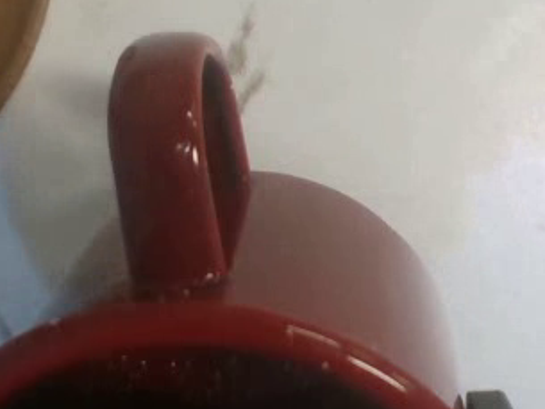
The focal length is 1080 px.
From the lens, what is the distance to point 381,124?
25.9 cm

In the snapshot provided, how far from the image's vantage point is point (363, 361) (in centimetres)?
13.0

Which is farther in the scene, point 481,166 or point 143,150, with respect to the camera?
point 481,166

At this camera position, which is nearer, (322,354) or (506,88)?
(322,354)

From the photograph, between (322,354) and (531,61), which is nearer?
(322,354)

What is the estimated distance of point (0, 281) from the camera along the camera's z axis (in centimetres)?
25.8

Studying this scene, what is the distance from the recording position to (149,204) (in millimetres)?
138

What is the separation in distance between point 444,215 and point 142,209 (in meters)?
0.135

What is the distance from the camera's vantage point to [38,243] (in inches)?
10.14

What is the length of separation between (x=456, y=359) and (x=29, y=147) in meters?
0.114

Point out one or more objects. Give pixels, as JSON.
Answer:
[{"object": "red mug", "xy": [302, 275]}]

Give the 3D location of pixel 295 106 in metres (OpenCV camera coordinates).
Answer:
(0.006, -0.023, 0.258)

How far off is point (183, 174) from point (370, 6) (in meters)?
0.132

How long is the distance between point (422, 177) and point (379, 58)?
3.0 centimetres

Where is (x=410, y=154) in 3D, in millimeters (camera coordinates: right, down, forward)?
(33, -12, 260)

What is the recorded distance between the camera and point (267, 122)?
25.8cm

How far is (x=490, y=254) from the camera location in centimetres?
26.2

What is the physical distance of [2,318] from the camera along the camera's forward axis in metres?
0.258
